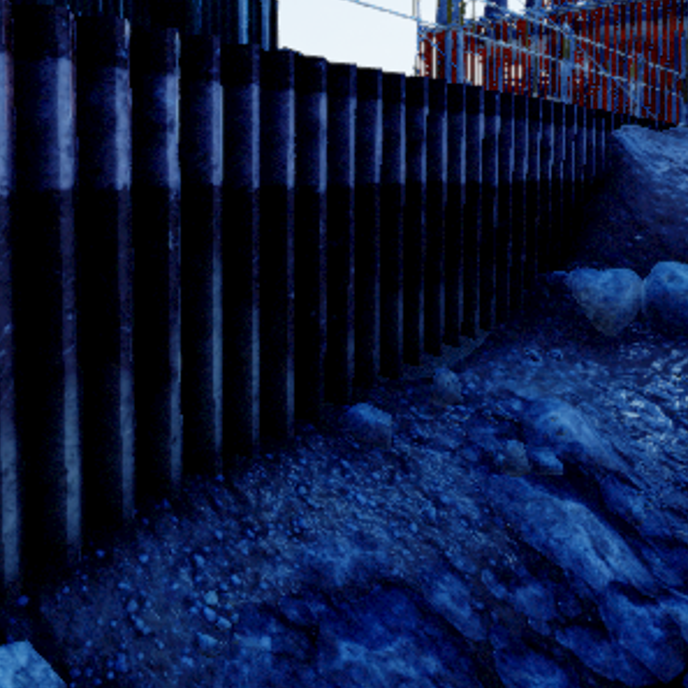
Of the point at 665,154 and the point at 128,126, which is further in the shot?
the point at 665,154

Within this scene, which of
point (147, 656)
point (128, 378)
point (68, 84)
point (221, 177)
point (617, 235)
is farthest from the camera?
point (617, 235)

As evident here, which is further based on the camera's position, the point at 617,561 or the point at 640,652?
the point at 617,561

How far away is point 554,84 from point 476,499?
18819mm

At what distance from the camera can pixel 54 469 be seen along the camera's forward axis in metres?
5.10

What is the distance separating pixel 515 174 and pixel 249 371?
6184 mm

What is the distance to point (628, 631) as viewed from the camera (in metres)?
6.74

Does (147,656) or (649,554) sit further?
(649,554)

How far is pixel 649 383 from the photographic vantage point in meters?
9.98

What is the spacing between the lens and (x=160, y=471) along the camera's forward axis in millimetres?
5983

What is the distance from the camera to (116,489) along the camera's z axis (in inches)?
220

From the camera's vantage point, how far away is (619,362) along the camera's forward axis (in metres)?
10.4

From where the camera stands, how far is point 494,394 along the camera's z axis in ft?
28.4

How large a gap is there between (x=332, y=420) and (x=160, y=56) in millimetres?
4013

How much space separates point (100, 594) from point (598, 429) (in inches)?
222

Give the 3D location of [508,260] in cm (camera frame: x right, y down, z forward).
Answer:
(223, -126, 1104)

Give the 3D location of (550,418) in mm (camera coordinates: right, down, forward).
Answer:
(2033, 686, 8394)

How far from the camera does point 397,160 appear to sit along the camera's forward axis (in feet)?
27.1

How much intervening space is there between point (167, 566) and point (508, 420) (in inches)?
164

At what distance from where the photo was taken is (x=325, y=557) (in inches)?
247

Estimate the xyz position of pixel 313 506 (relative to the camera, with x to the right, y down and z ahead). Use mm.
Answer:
(-320, 1340, 6679)

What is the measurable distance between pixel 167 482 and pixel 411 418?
2.98 m

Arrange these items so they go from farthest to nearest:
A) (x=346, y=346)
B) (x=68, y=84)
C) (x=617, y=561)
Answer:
(x=346, y=346) → (x=617, y=561) → (x=68, y=84)
